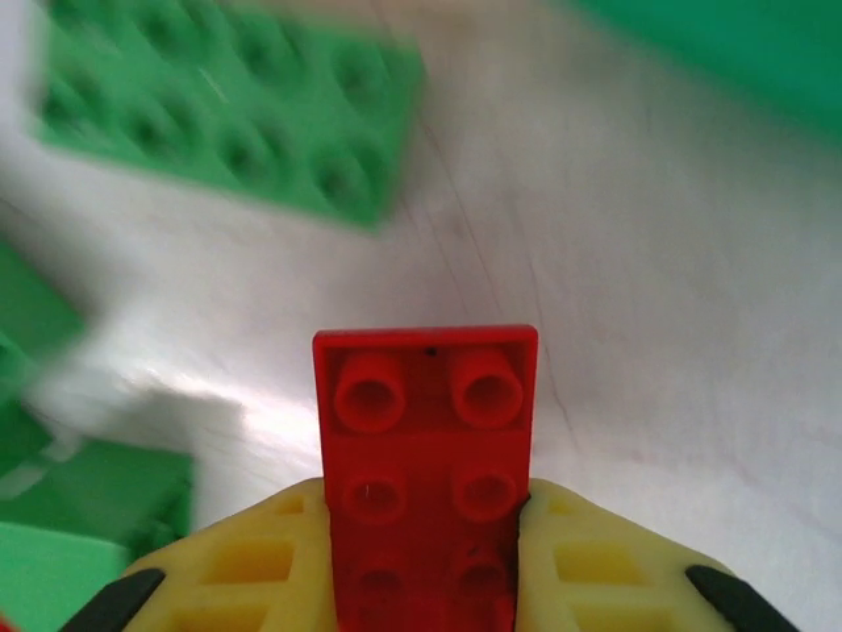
Input: Would the green lego at pixel (237, 112) survive a crop that discards the left half of the image?
Output: no
Input: Starting from the centre of the picture, which direction leads toward the green lego at pixel (237, 112), left or right?
Output: left
